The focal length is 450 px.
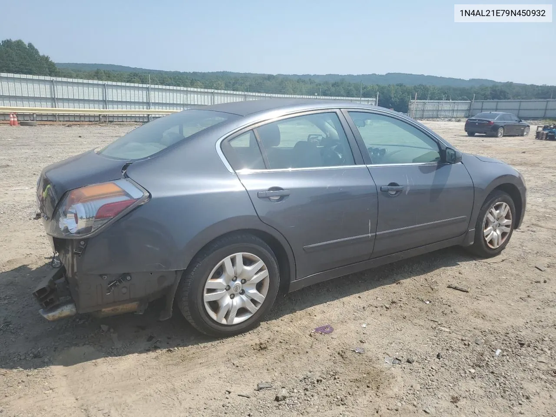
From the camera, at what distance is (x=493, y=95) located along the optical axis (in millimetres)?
61562

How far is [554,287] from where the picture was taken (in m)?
4.17

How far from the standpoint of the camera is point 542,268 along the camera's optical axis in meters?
4.63

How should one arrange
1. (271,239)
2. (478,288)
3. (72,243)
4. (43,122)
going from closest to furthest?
(72,243), (271,239), (478,288), (43,122)

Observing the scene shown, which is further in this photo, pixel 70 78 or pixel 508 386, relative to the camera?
pixel 70 78

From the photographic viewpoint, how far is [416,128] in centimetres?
434

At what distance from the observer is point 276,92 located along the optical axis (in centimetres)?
3606

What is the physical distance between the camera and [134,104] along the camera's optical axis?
31266 mm

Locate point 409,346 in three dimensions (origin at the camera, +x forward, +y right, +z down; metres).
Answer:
(3.13, 0.92, 0.96)

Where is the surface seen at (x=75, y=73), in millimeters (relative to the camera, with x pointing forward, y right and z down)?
(30906, -13946, -9332)

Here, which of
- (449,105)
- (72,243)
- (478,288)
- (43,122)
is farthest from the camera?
(449,105)

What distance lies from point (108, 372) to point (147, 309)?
870 mm

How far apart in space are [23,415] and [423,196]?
11.0 ft

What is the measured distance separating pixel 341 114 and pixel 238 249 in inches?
61.9

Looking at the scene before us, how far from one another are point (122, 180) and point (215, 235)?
68 centimetres

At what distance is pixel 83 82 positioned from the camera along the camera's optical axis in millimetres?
28812

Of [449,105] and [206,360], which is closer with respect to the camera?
[206,360]

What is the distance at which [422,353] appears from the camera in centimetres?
305

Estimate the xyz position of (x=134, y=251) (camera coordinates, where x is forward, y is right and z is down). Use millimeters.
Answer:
(2736, -879, 261)

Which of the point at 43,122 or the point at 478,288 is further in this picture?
the point at 43,122

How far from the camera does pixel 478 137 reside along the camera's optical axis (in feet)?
83.8

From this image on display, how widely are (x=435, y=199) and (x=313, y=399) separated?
230cm

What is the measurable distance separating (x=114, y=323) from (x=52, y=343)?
44cm
